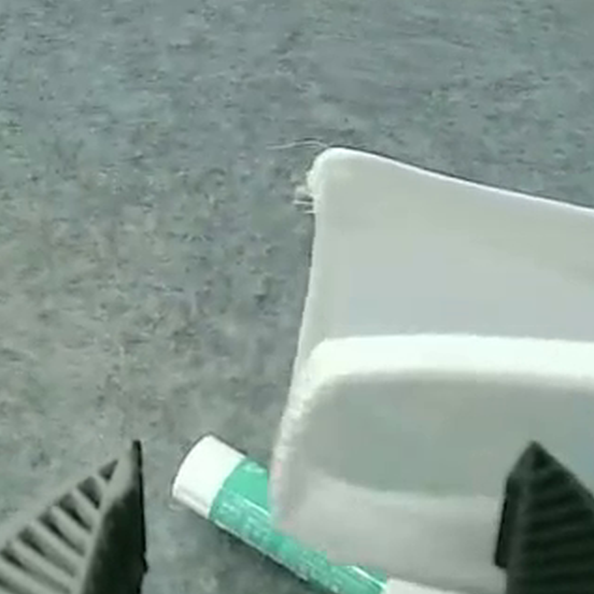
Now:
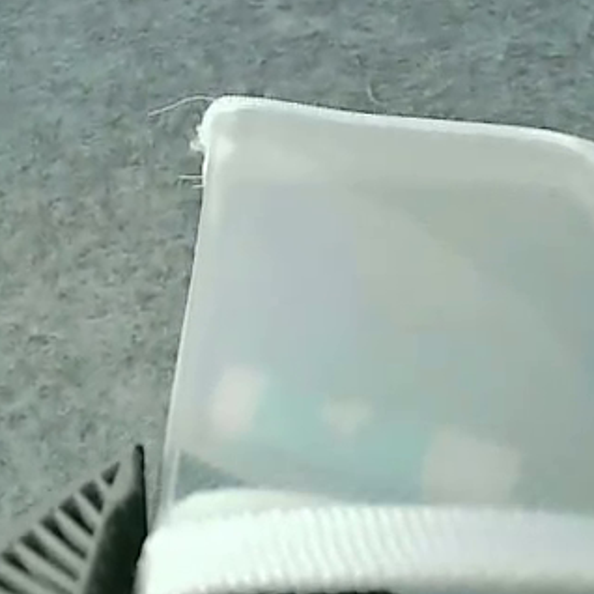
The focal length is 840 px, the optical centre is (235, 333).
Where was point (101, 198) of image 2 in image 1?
[106, 230]
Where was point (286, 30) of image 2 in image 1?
[325, 121]
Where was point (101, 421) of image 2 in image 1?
[56, 455]
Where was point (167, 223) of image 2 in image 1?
[167, 272]
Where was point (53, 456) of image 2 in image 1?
out of view
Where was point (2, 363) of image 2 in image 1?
out of view
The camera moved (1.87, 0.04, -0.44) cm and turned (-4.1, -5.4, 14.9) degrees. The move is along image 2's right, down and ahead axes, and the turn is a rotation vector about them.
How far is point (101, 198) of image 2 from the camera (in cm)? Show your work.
Same point in image 1: (106, 230)
Lens distortion: small
Corrected for the turn = (106, 230) rotated by (4.1, 5.4, -14.9) degrees = (155, 197)
Disparity in x = 155 - 101 = 54 px
Pixels from centre = 155 - 235 = -80 px
Depth = (focal length × move right - pixels from centre × move ahead) / disparity = (840 × 1.87 - (-80) × (-0.44)) / 54 = (1570.8 - 35.2) / 54 = 1535.6 / 54 = 28.4 cm
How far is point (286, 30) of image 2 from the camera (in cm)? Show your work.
Same point in image 1: (325, 121)
Lens distortion: small
Corrected for the turn = (325, 121) rotated by (4.1, 5.4, -14.9) degrees = (340, 26)
Disparity in x = 340 - 286 = 54 px
Pixels from centre = 340 - 235 = 105 px
Depth = (focal length × move right - pixels from centre × move ahead) / disparity = (840 × 1.87 - 105 × (-0.44)) / 54 = (1570.8 - (-46.2)) / 54 = 1617 / 54 = 29.9 cm
